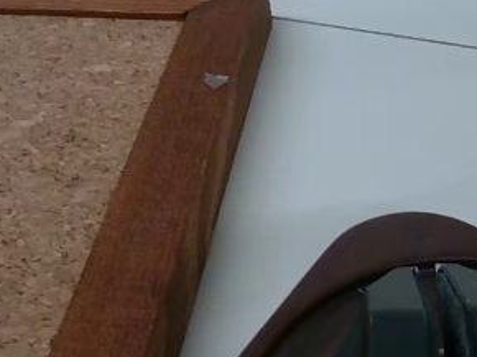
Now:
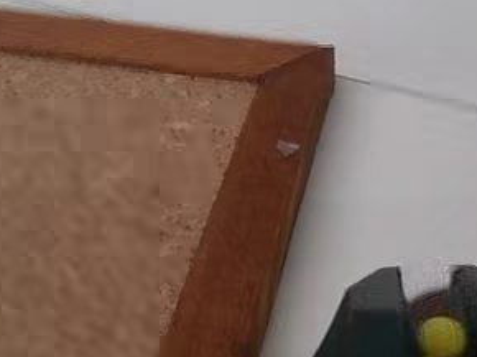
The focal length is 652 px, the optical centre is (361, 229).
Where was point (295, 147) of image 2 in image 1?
[224, 78]
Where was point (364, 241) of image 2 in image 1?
[304, 176]
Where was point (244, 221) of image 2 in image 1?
[167, 159]
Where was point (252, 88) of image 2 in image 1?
[178, 25]
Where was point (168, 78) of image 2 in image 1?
[87, 22]
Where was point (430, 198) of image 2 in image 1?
[375, 128]
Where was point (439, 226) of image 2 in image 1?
[387, 155]
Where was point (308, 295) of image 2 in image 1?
[243, 236]
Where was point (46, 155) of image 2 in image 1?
out of view
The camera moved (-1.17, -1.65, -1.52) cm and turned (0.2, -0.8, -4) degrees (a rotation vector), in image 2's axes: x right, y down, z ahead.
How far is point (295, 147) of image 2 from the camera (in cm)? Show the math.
Match in image 1: (224, 78)
Lens distortion: small
Corrected for the turn = (224, 78) rotated by (-0.2, 0.8, 4) degrees = (244, 72)
Shift in y = 72 − 147 = -75 px
Pixels from centre = 72 − 229 = -157 px
Depth = (focal length × move down − pixels from centre × move ahead) / shift = (652 × (-1.65) − (-157) × (-1.52)) / (-75) = (-1075.8 − 238.64) / (-75) = -1314.44 / (-75) = 17.5 cm
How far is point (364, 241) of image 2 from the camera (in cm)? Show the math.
Match in image 1: (304, 176)
Lens distortion: small
Corrected for the turn = (304, 176) rotated by (-0.2, 0.8, 4) degrees = (317, 175)
Shift in y = 175 − 241 = -66 px
Pixels from centre = 175 − 229 = -54 px
Depth = (focal length × move down − pixels from centre × move ahead) / shift = (652 × (-1.65) − (-54) × (-1.52)) / (-66) = (-1075.8 − 82.08) / (-66) = -1157.88 / (-66) = 17.5 cm
